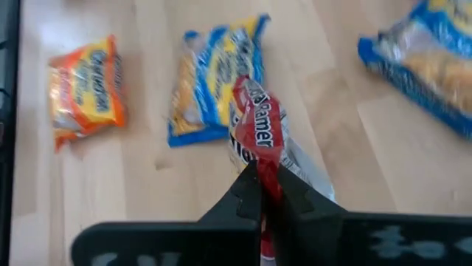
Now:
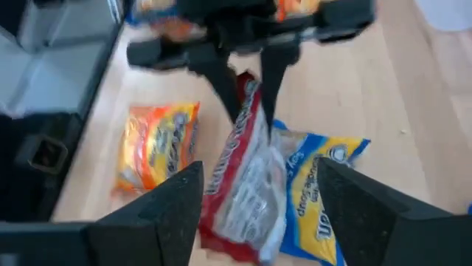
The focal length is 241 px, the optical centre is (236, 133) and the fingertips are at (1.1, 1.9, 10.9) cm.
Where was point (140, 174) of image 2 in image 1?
[72, 115]
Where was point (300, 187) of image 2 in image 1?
[213, 75]
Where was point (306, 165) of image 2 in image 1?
[214, 53]
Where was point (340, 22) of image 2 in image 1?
out of view
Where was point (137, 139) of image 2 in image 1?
[61, 85]
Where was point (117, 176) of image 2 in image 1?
[53, 126]
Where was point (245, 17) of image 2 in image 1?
out of view
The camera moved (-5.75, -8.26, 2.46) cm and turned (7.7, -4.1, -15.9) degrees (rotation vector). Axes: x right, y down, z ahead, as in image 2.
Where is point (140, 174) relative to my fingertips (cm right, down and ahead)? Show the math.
In image 1: (72, 115)
Lens distortion: small
With the camera's turn undone = (72, 115) rotated by (-7.7, 4.1, 15.9) degrees = (104, 108)
Parallax in y = 108 - 174 = -66 px
Pixels from centre = 108 - 133 = -25 px
Depth = (focal length × move down - pixels from centre × move ahead) / parallax = (241 × (-8.26) - (-25) × 2.46) / (-66) = (-1990.66 - (-61.5)) / (-66) = -1929.16 / (-66) = 29.2 cm
Right of the camera = (x - centre x) × depth / focal length = (140 - 236) × 29.2 / 241 = -11.6 cm
Down from the camera = (y - centre y) × depth / focal length = (174 - 133) × 29.2 / 241 = 5.0 cm
From the fingertips = (right, down, depth) - fingertips = (-11.6, 5.0, 29.2) - (1.1, 1.9, 10.9) = (-12.7, 3.1, 18.3) cm
Would the fingertips close on that exact spot? no
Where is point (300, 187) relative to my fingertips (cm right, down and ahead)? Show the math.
In image 1: (213, 75)
Lens distortion: small
With the camera's turn undone = (213, 75) rotated by (-7.7, 4.1, 15.9) degrees = (242, 106)
Parallax in y = 106 - 187 = -81 px
Pixels from centre = 106 - 133 = -27 px
Depth = (focal length × move down - pixels from centre × move ahead) / parallax = (241 × (-8.26) - (-27) × 2.46) / (-81) = (-1990.66 - (-66.42)) / (-81) = -1924.24 / (-81) = 23.8 cm
Right of the camera = (x - centre x) × depth / focal length = (300 - 236) × 23.8 / 241 = 6.3 cm
Down from the camera = (y - centre y) × depth / focal length = (187 - 133) × 23.8 / 241 = 5.3 cm
From the fingertips = (right, down, depth) - fingertips = (6.3, 5.3, 23.8) - (1.1, 1.9, 10.9) = (5.2, 3.4, 12.9) cm
Would the fingertips close on that exact spot? no
